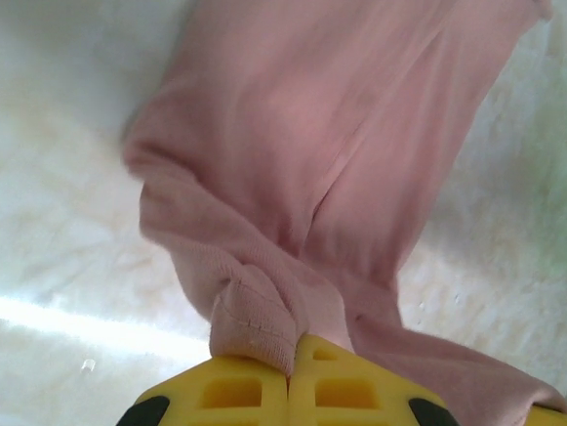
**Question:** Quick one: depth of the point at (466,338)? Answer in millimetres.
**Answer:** 391 mm

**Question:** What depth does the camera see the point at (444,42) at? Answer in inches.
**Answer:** 10.0 in

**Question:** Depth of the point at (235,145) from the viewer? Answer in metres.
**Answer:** 0.198 m

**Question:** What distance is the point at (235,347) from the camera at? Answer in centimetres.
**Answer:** 7.7 cm

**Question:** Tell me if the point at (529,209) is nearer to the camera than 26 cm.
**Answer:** no

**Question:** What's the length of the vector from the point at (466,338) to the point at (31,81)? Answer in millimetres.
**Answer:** 417 mm

